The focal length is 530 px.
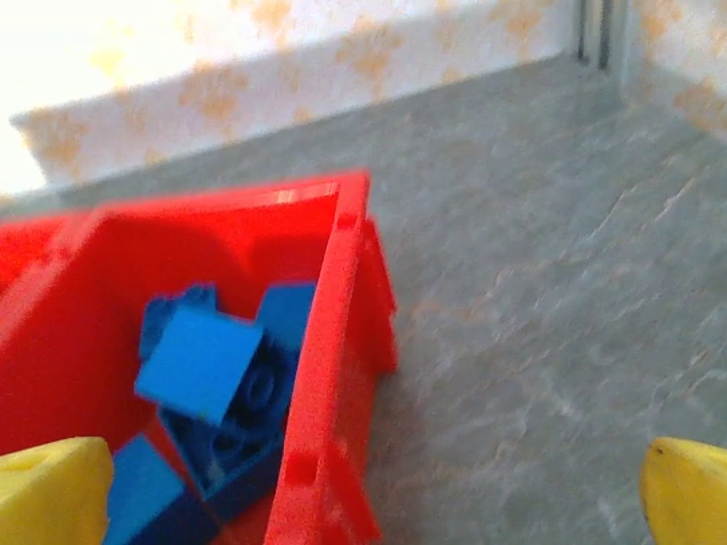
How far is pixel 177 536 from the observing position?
0.556 ft

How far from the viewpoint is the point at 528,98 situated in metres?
0.401

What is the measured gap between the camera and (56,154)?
18.29 inches

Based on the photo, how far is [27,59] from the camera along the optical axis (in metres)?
0.419

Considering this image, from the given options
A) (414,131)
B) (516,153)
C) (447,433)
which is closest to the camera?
(447,433)

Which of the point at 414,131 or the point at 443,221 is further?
the point at 414,131

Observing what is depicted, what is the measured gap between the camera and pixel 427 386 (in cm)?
21.4

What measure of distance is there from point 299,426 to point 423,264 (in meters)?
0.166

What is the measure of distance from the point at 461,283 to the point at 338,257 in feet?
0.357

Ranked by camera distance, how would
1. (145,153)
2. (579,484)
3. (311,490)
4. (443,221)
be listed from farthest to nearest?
(145,153) > (443,221) > (579,484) > (311,490)

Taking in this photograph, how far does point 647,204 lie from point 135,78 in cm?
40.2

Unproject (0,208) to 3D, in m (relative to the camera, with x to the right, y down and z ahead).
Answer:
(-0.313, -0.055, 0.454)

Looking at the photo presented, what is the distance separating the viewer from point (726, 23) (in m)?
0.342

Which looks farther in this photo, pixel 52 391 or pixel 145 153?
pixel 145 153

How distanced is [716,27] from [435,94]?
205 millimetres

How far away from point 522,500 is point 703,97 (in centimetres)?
35.6

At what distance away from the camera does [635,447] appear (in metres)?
0.176

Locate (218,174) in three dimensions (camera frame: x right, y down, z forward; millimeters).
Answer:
(-113, -76, 410)

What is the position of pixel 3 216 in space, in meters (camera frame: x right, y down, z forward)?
(-0.301, -0.047, 0.439)

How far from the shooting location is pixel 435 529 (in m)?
0.170

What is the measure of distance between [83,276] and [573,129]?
307 millimetres

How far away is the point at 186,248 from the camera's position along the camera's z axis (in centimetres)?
22.0

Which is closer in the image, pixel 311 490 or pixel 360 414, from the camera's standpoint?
pixel 311 490
